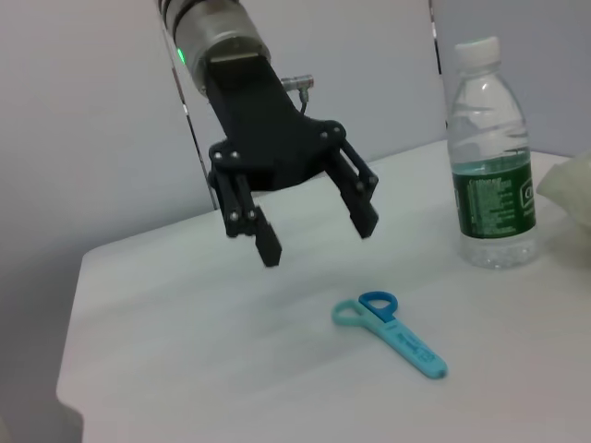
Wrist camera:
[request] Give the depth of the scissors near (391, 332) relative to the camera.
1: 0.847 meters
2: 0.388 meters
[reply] 2
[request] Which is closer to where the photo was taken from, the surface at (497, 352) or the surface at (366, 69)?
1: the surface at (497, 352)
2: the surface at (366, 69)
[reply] 1
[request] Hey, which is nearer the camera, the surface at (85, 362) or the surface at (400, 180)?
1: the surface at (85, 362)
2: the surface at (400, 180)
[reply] 1
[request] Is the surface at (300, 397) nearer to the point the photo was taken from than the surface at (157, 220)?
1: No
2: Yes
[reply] 2
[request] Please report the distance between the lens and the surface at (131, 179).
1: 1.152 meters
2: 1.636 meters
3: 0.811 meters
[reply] 3
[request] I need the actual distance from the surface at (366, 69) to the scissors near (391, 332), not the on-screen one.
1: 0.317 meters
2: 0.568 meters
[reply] 2
